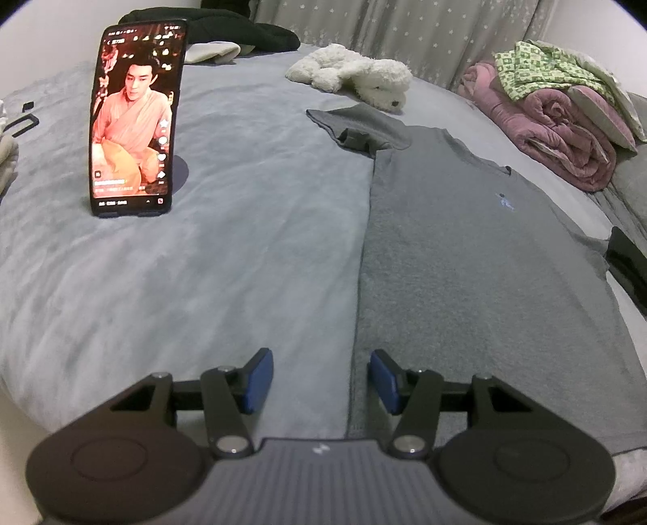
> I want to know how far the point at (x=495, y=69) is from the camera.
1396 mm from the camera.
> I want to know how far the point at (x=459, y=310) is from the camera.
214 mm from the camera.
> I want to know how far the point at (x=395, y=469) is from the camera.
50 mm from the camera.
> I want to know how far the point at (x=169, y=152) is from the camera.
196 mm from the camera.
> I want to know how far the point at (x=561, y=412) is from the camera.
172 mm from the camera.
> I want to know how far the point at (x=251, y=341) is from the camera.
163 mm from the camera.
